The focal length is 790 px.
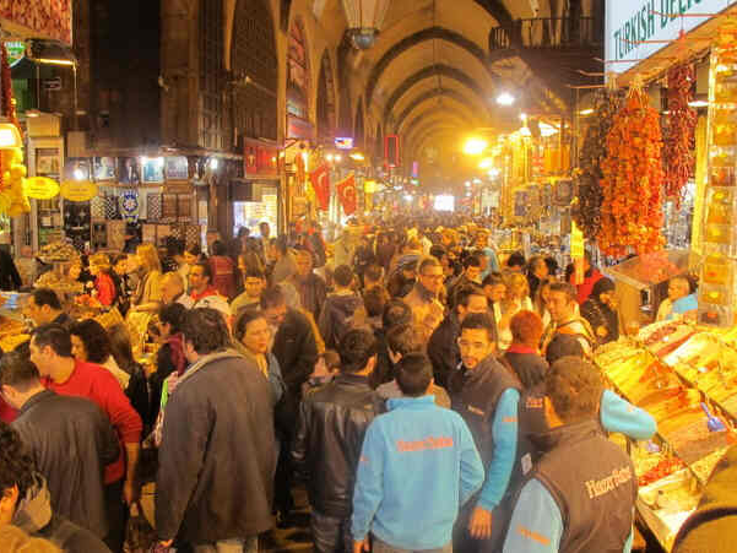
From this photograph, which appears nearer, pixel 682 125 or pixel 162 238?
pixel 682 125

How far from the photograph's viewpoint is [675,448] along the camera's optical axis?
3799 mm

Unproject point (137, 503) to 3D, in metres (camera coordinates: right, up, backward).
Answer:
(-1.27, -1.25, -4.27)

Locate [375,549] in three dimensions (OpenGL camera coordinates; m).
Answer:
(0.03, -1.15, -3.32)

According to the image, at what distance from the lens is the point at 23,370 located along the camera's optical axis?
3194mm

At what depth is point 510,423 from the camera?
3608mm

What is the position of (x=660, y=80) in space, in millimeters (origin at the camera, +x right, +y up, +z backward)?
(2398, 1614, -6534)

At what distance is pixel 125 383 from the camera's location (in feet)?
15.6

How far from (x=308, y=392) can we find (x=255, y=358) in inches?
15.3

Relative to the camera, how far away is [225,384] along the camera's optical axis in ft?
11.5

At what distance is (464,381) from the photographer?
4.18 meters

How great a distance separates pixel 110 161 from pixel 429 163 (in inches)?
2239

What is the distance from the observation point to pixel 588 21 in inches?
522

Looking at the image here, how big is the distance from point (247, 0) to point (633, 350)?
12858 millimetres

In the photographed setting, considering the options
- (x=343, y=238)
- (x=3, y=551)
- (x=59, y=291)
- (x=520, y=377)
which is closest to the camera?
(x=3, y=551)

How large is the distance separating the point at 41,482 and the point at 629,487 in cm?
195

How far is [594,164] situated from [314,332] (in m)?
2.26

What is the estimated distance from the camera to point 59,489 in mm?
3207

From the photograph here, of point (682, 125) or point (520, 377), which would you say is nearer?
point (520, 377)

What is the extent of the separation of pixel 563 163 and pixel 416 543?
9.67 m

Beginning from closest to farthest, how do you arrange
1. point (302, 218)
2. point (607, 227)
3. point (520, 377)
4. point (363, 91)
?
point (520, 377) → point (607, 227) → point (302, 218) → point (363, 91)

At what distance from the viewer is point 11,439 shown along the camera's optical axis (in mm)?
2148

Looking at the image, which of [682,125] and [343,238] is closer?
[682,125]
